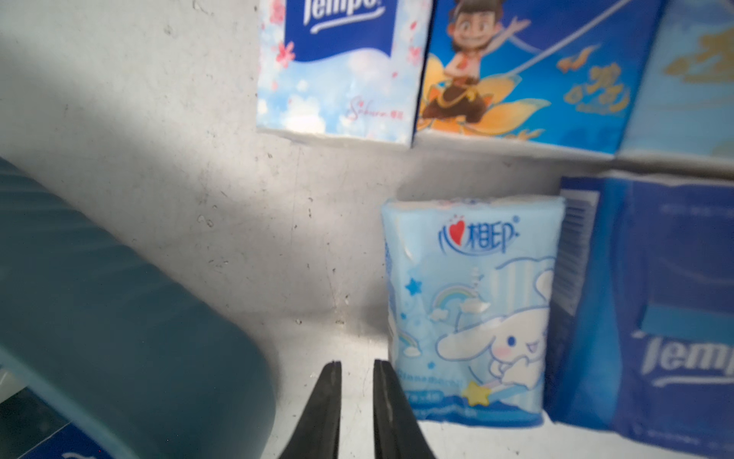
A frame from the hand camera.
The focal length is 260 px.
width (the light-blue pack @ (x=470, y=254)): 0.046 metres
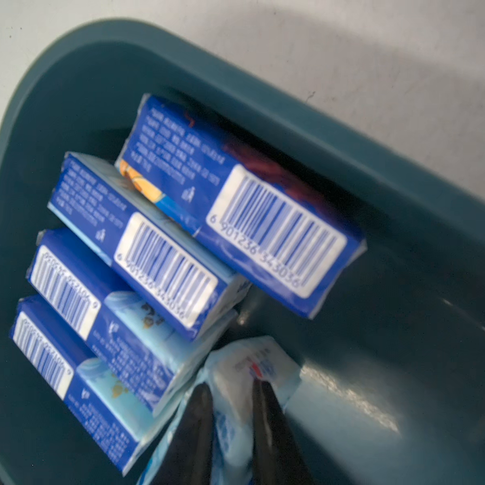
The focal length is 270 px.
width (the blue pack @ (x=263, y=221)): 0.031 metres
